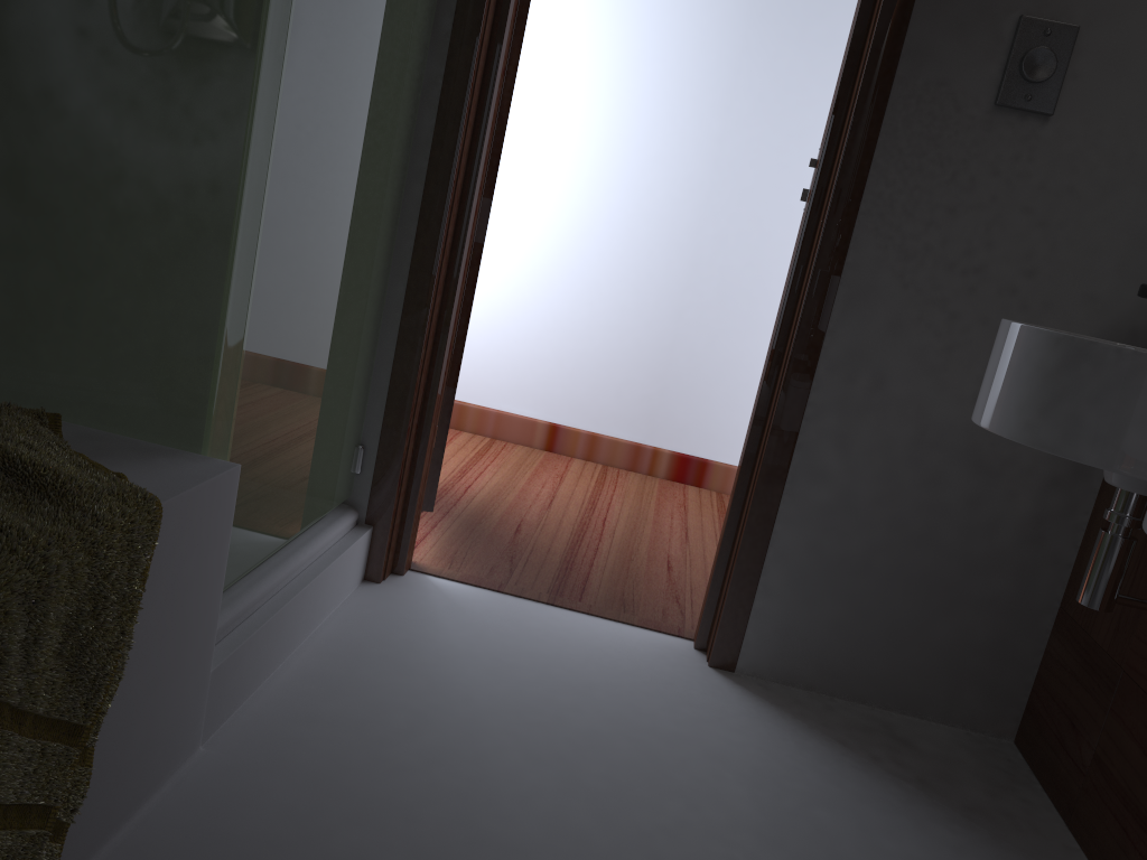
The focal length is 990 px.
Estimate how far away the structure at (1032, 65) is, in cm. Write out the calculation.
Edges: (1049, 20), (1022, 109)
True span ≈ 17.5 cm
Apparent span = √((1049 - 1022)² + (109 - 20)²) = 93 px
Distance from the camera = focal length × true span / apparent span = 990 × 17.5 / 93 = 186.3 cm
